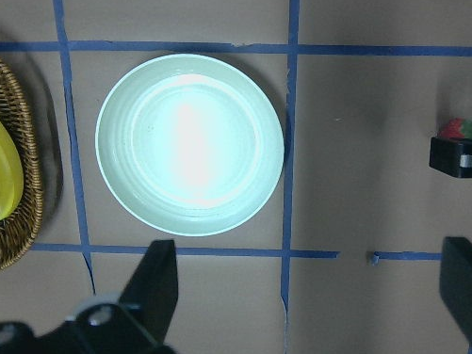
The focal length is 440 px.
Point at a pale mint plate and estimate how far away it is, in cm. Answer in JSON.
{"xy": [189, 136], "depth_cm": 47.4}
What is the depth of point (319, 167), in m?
0.488
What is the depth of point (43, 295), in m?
0.541
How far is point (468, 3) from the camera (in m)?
0.438
